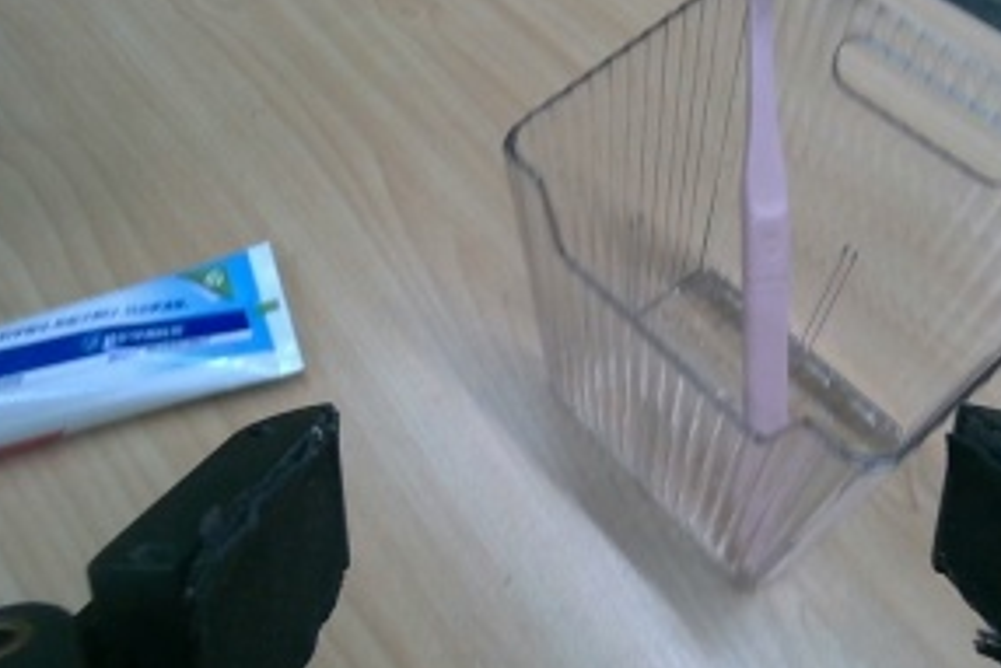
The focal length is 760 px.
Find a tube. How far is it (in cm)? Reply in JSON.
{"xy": [176, 340], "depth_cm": 25.3}
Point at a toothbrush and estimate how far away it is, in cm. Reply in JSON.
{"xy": [764, 183], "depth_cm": 19.5}
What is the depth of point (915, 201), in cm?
20.2
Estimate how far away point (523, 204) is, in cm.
17.8
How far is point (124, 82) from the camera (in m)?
0.341
